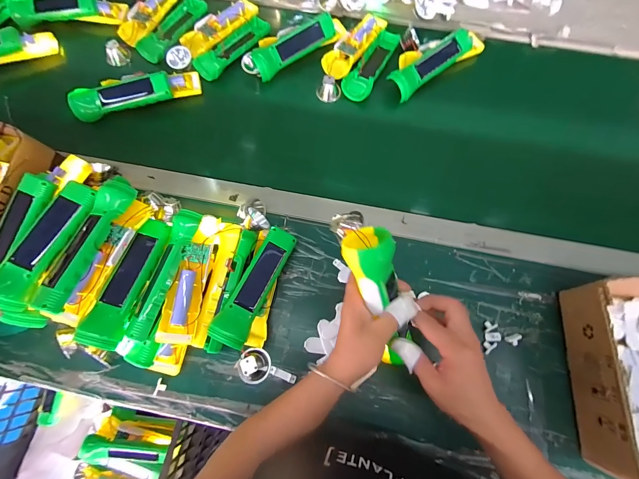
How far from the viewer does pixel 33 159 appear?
413mm

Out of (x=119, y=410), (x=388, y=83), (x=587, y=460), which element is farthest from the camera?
(x=119, y=410)

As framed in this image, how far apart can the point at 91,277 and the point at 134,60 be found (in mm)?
462

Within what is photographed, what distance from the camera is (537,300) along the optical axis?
41.7 cm

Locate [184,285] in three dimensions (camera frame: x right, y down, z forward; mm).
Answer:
(-166, 56, 357)

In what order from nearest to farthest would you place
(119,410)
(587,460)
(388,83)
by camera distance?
(587,460), (388,83), (119,410)

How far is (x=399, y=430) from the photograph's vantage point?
377 mm

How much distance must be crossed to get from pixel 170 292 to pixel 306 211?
22.0 cm

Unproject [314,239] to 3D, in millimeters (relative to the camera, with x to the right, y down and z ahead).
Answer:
(-7, 0, 447)

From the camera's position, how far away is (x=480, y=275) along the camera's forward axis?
1.410 ft

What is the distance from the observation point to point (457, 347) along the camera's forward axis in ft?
0.94

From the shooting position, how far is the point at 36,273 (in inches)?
13.52

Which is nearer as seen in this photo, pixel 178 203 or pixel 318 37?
pixel 178 203

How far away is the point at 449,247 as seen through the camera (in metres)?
0.44

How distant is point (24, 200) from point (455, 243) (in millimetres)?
595

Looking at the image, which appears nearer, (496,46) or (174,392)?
(174,392)

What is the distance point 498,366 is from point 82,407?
33.41 inches

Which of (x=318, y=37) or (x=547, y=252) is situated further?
(x=318, y=37)

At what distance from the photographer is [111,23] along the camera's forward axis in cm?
58.8

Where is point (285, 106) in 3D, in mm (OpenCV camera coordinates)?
(-73, -286, 627)

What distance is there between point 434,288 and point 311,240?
0.19m

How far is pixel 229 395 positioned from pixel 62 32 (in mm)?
747

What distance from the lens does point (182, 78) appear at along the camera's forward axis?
517 millimetres
